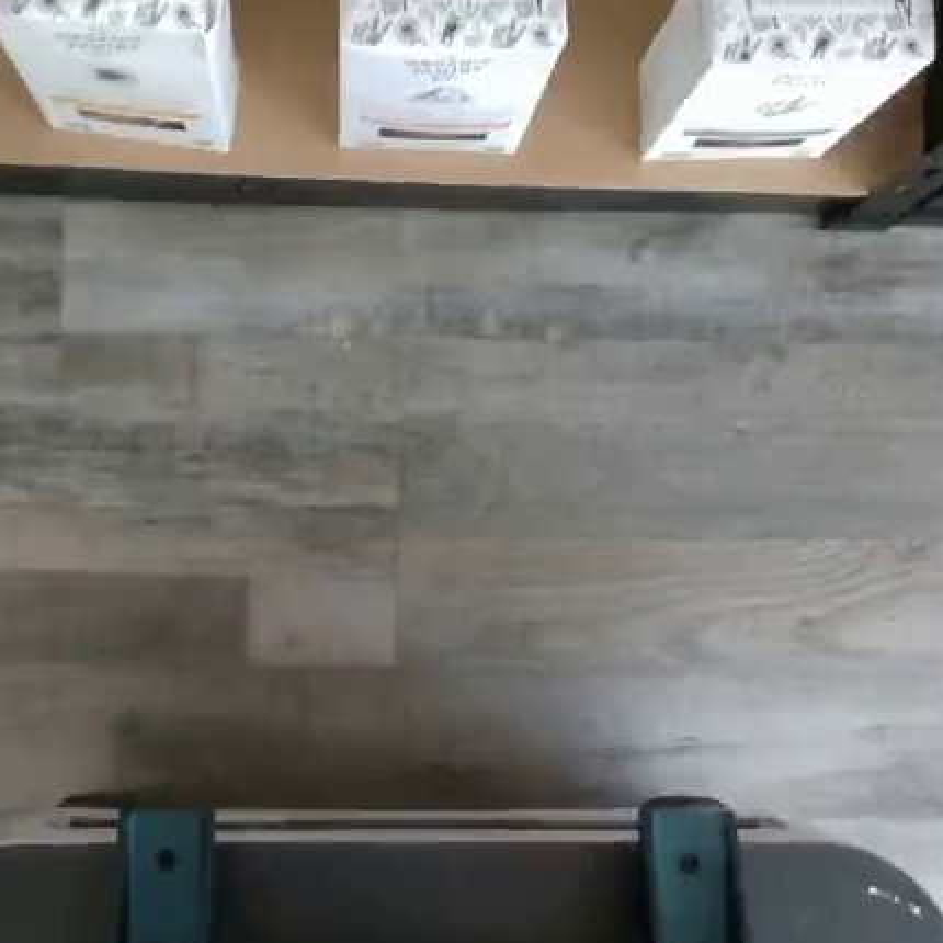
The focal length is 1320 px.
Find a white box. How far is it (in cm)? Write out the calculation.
Location: (448, 40)
Endpoints: (341, 55), (558, 55)
Apparent span = 558 - 341 = 217 px
Physical span ≈ 11.9 cm
Depth = focal length × physical span / apparent span = 1320 × 11.9 / 217 = 72.4 cm
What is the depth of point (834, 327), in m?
0.964
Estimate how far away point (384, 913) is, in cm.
61.2
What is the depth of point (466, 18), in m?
0.716
